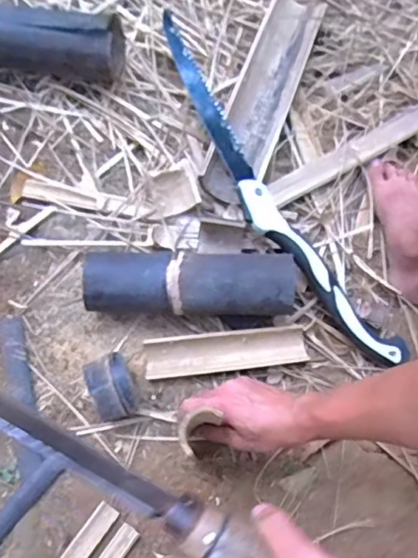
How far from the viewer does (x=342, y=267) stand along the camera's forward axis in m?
0.813

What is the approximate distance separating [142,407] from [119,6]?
2.138ft

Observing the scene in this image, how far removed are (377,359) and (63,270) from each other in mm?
458

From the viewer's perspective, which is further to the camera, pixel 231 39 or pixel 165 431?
pixel 231 39

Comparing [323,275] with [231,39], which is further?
[231,39]

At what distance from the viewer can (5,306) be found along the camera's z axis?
0.784 metres

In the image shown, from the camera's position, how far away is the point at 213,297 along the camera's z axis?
71.6 centimetres

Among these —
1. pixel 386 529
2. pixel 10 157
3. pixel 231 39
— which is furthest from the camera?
pixel 231 39

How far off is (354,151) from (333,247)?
15.5cm

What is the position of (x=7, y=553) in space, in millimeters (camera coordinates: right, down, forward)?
(-245, 333, 660)

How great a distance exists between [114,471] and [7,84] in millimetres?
731

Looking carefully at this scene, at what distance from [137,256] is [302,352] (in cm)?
25.6

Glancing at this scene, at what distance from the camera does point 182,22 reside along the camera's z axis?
37.05 inches

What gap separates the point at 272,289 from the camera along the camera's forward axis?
71.6 centimetres

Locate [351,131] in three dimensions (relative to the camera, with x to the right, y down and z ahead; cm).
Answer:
(22.7, -23.2, 89.4)

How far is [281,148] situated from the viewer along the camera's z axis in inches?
34.42

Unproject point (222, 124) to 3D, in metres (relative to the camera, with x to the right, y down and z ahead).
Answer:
(0.021, -0.218, 0.818)

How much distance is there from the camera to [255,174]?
0.808 m

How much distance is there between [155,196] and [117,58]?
0.798 feet

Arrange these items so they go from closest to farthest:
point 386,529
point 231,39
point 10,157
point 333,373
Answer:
point 386,529, point 333,373, point 10,157, point 231,39

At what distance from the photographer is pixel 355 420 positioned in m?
0.487

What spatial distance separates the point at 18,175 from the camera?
32.83 inches
